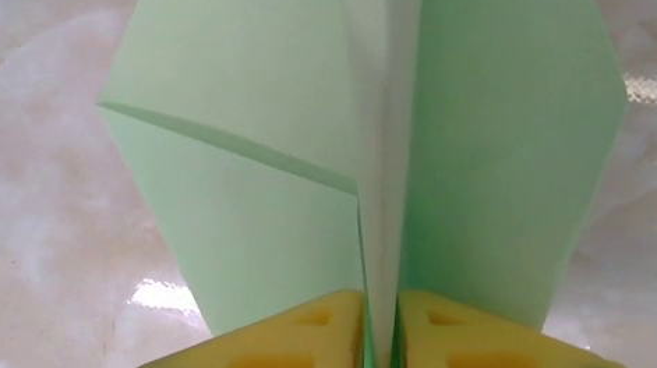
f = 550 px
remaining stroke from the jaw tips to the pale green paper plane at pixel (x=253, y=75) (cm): 3.9
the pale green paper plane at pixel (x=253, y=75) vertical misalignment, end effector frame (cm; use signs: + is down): -2.8
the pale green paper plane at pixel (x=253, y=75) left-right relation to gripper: left
